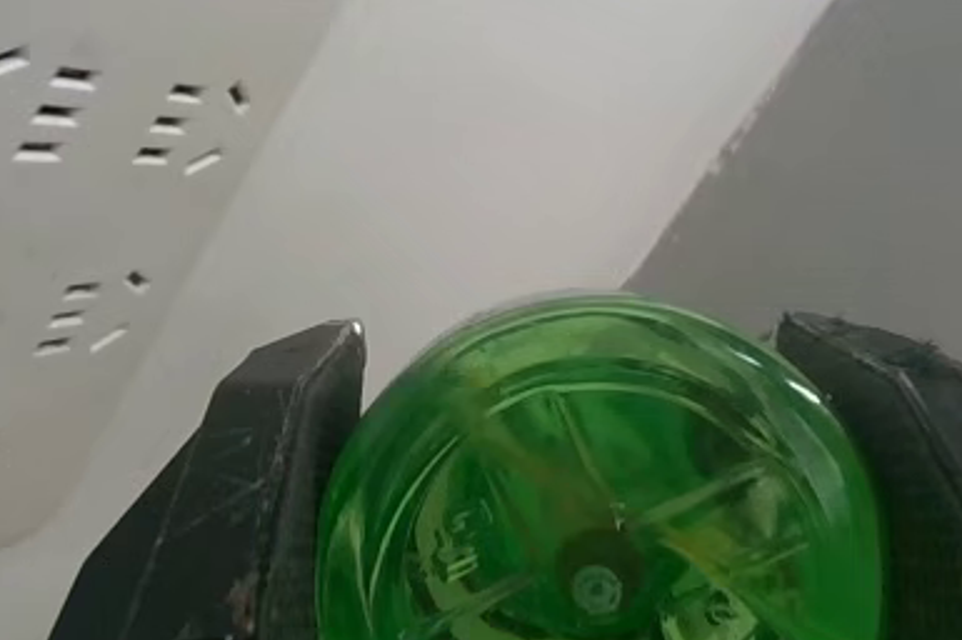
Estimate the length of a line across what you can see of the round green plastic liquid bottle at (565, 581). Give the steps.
Physical size ~ 4.3 cm
Edges: (321, 581), (880, 581)
Apparent size = 880 - 321 = 559 px
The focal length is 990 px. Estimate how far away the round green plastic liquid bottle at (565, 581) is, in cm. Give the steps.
Depth = focal length * physical size / apparent size = 990 * 4.3 / 559 = 7.6 cm
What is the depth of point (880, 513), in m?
0.08
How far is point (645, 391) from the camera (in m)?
0.08
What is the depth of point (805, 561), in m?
0.08
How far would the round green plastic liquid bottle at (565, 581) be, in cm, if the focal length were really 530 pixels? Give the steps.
Depth = focal length * physical size / apparent size = 530 * 4.3 / 559 = 4.1 cm
